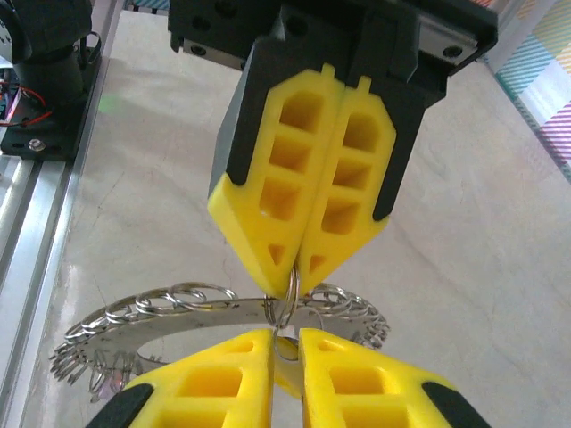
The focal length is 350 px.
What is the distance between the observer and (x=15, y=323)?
0.927ft

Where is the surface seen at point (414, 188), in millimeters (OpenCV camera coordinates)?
(179, -36, 471)

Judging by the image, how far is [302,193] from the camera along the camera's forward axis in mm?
96

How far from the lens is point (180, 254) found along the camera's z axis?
0.347 m

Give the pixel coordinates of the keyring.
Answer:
(178, 308)

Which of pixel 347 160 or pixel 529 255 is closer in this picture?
pixel 347 160

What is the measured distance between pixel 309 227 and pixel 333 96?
1.42 inches

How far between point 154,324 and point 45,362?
0.708ft

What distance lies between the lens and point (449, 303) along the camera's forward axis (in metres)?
0.383

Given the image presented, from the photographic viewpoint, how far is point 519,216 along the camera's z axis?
48.8 centimetres

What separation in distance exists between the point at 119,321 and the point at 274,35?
111 mm

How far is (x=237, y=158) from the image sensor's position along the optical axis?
0.090 metres

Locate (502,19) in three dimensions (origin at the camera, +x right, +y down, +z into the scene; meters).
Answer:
(0.460, -0.408, 0.721)

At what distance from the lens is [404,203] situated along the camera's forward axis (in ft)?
1.485

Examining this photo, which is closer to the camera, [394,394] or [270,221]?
[394,394]

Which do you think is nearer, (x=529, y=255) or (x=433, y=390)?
(x=433, y=390)

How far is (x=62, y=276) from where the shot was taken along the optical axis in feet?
1.018

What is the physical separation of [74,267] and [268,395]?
31.2cm
